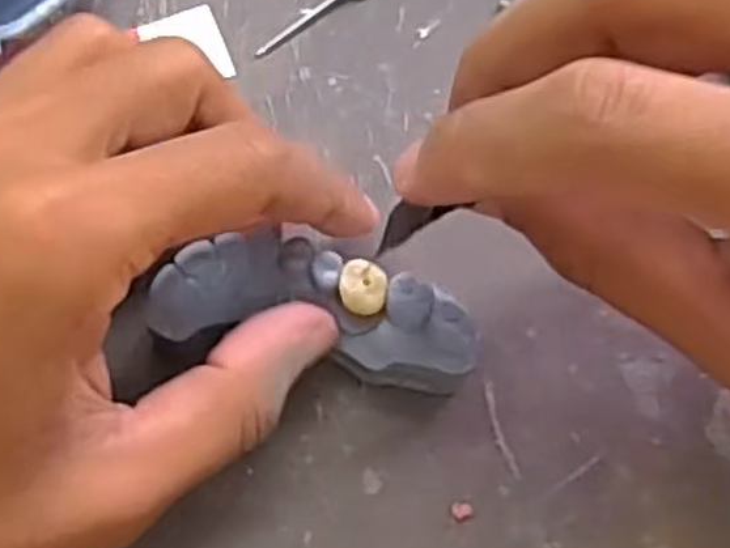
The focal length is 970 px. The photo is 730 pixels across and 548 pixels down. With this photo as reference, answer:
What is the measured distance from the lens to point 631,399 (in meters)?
0.223

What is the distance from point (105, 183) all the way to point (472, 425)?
10.2 cm

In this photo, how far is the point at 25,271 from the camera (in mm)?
151

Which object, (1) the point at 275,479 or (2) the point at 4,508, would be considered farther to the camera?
(1) the point at 275,479

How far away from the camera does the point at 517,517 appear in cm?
21.2

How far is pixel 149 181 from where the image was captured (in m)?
0.164

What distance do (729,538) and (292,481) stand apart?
0.308ft

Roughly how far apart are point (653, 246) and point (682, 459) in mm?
73

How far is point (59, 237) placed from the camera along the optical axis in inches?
6.01

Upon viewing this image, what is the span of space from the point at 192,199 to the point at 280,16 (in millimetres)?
98

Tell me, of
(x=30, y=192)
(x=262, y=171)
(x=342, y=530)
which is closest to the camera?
(x=30, y=192)

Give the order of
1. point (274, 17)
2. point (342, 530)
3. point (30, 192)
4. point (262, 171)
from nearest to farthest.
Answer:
point (30, 192) < point (262, 171) < point (342, 530) < point (274, 17)

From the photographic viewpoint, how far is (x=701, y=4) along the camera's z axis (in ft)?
0.451

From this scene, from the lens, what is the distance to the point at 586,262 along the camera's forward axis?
6.76 inches

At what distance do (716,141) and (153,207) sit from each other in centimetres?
8.9

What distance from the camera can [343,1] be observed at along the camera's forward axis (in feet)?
0.831

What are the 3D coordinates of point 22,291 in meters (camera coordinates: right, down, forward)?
(-0.054, 0.003, 0.151)

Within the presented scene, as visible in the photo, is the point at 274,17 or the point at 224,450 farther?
the point at 274,17

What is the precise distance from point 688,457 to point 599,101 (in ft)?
0.372

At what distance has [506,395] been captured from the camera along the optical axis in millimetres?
222

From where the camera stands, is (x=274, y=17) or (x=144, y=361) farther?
(x=274, y=17)

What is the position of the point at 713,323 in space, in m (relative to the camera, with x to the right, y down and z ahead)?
(0.058, 0.008, 0.165)

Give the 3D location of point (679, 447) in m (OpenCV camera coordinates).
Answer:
(0.069, 0.038, 0.220)
